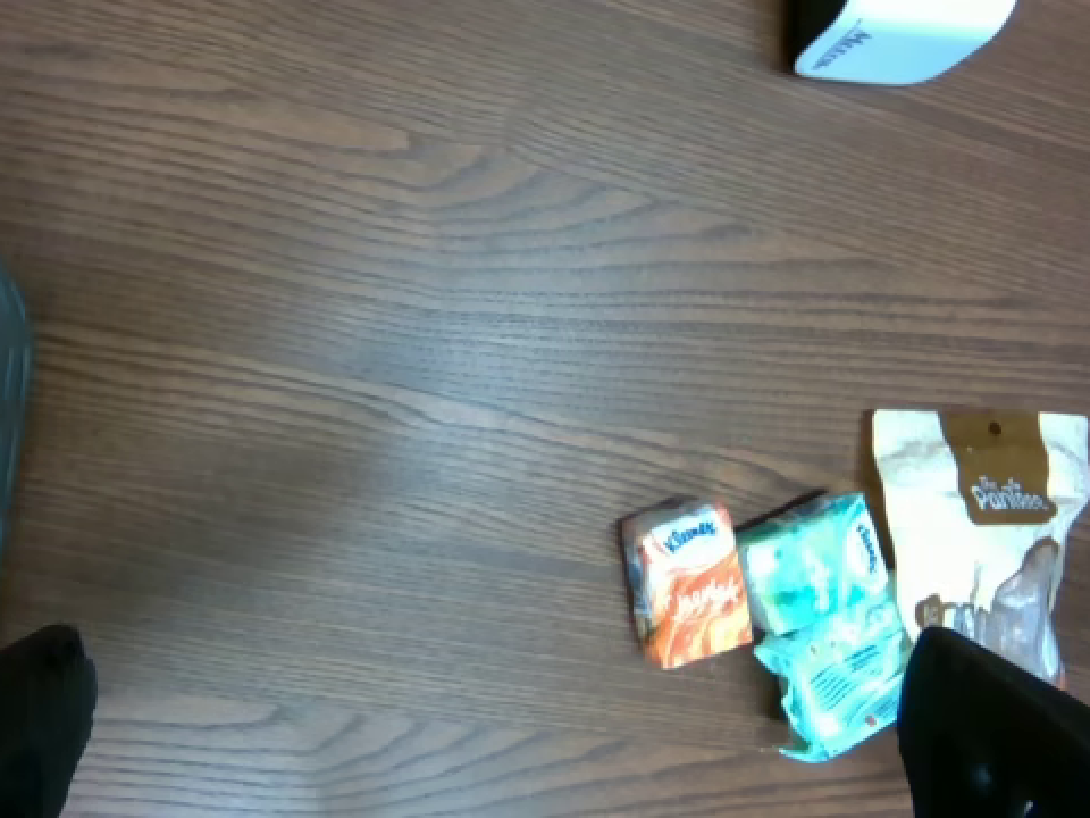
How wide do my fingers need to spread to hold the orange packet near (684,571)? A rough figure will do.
6 cm
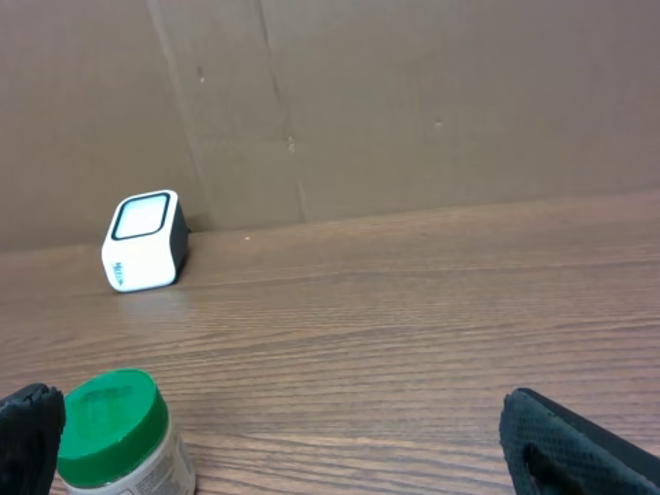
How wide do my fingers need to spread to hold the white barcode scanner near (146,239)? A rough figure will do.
12 cm
